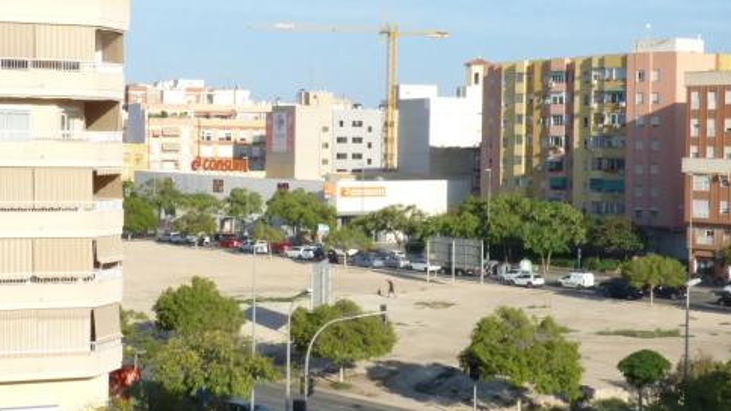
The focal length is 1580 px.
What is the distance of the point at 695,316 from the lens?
71.8 metres

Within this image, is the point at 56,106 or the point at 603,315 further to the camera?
the point at 603,315

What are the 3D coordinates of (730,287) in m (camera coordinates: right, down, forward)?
(17.93, 4.05, 77.97)

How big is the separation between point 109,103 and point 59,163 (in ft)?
5.32

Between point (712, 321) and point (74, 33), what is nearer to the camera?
point (74, 33)

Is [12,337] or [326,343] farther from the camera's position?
[326,343]

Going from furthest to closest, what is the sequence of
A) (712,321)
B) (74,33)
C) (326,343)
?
(712,321), (326,343), (74,33)

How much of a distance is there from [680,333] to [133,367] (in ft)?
90.9

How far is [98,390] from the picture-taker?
3080 cm

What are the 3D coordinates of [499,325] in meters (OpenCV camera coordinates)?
(4.04, 3.63, 47.87)

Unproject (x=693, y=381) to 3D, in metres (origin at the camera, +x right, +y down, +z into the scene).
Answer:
(6.55, 3.51, 31.60)

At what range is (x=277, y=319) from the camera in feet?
220

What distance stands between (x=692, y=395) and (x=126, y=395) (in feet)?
39.6

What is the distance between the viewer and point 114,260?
100 ft

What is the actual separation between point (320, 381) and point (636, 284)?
27876 millimetres

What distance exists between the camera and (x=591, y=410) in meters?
48.6

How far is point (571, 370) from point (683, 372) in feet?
12.4

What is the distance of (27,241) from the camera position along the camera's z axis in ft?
96.8

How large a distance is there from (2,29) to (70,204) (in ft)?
11.5

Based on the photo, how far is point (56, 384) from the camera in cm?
3015

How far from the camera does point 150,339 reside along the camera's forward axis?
51446 millimetres

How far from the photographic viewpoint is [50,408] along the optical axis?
30.3 m

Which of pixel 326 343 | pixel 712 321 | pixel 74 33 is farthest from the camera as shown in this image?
pixel 712 321
